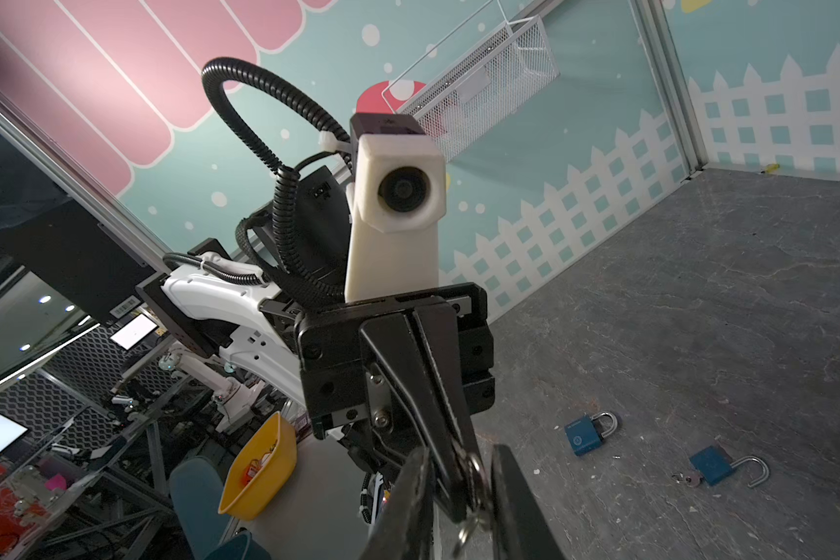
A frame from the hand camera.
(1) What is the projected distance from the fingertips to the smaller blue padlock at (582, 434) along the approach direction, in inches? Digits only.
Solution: 8.6
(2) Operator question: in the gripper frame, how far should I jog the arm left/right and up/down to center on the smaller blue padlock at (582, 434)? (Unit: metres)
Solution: right: 0.151 / down: 0.249
